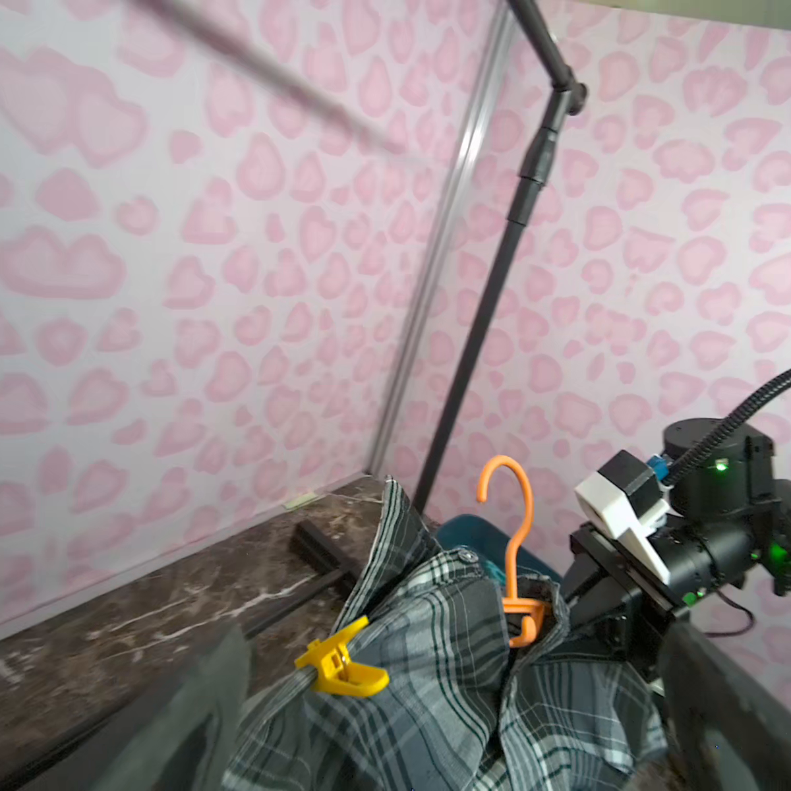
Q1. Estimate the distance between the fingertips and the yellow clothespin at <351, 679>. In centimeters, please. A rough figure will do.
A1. 13

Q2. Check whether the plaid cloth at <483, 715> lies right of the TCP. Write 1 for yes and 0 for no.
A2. 1

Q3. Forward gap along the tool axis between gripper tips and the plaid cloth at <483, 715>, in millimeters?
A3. 79

